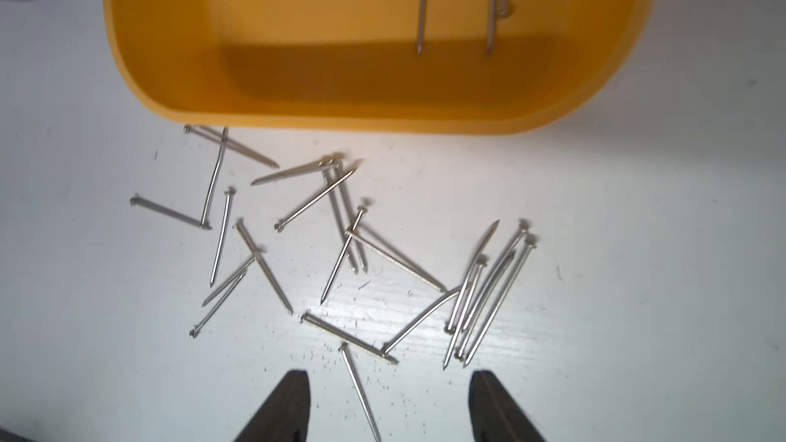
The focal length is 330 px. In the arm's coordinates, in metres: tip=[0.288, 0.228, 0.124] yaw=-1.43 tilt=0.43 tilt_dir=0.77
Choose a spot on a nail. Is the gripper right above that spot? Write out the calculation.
Nail: pixel (343, 348)
Where the gripper would land: (437, 265)
Error right in the picture ≈ -0.063 m
Error up in the picture ≈ -0.060 m
Picture right, in the arm's axes = (cos(yaw), sin(yaw)) = (cos(-1.43), sin(-1.43)) = (0.140, -0.990)
Picture up, in the arm's axes = (-sin(yaw), cos(yaw)) = (0.990, 0.140)
Move = error right × picture right + error up × picture up = -0.063 × (0.140, -0.990) + (-0.060) × (0.990, 0.140) = (-0.068, 0.054) m
Goal = tip + move = (0.288, 0.228) + (-0.068, 0.054) = (0.220, 0.282) m
Distance to move = √((-0.068)² + 0.054²) = 0.087 m
Lined up (within 0.02 m)? 0.087 ≥ 0.02, so no
